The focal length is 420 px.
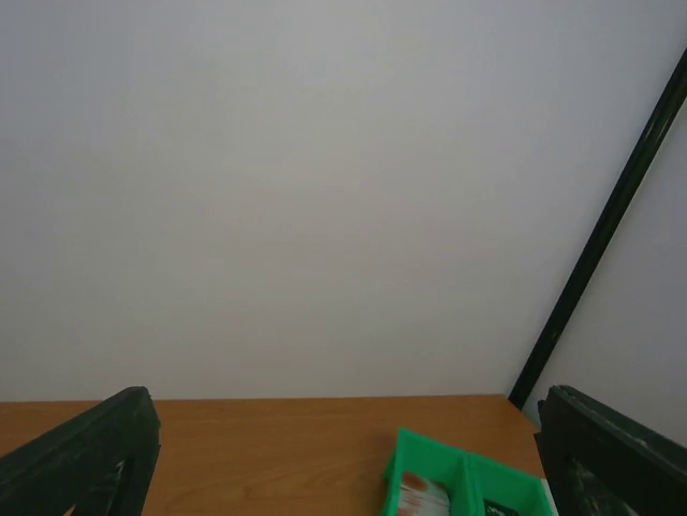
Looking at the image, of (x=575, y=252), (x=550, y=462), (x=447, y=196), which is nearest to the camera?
(x=550, y=462)

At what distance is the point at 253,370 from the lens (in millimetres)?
765

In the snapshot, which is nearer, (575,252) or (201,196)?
(201,196)

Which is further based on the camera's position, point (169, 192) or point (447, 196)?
point (447, 196)

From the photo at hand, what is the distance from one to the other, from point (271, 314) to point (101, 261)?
0.274 metres

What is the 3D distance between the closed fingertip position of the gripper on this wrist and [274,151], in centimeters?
56.1

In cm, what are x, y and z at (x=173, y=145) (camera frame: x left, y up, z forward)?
(22.5, 15.3, 56.4)

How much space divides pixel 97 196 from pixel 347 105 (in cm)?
37.0

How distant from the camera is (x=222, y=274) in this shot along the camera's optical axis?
2.191 ft

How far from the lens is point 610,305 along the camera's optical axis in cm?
90.1

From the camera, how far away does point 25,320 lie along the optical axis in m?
0.592

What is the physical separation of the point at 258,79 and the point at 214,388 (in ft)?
1.718

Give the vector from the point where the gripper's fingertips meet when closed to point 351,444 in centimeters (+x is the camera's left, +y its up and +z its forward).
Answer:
(-1.9, -29.1, 64.2)

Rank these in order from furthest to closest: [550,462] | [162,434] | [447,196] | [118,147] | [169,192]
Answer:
[447,196] > [162,434] > [169,192] > [118,147] > [550,462]

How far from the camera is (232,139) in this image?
58.6cm

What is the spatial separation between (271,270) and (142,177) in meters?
0.238

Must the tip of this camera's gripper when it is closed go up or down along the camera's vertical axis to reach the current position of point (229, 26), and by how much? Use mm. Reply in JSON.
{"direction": "up", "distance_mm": 328}

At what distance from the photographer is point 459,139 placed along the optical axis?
709mm

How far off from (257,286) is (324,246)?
0.427ft

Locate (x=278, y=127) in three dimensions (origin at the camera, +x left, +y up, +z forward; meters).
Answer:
(0.088, 0.188, 0.600)

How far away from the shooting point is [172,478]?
0.576 m

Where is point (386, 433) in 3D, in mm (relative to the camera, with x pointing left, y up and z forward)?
(-89, -329, 790)

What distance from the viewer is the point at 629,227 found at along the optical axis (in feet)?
2.910

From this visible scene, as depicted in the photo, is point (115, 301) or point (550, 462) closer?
point (550, 462)

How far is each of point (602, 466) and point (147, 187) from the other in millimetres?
606

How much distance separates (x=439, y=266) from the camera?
81.5 cm

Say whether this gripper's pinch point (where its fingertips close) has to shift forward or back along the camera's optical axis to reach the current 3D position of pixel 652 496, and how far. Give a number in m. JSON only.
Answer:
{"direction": "back", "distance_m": 0.034}
